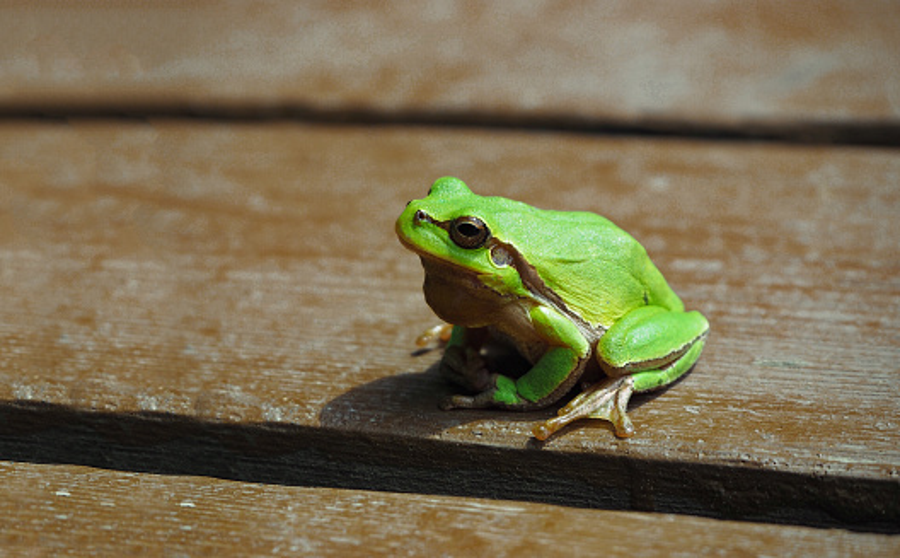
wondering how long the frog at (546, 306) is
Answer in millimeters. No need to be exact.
about 40 millimetres
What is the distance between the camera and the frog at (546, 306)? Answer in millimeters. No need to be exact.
about 156 millimetres
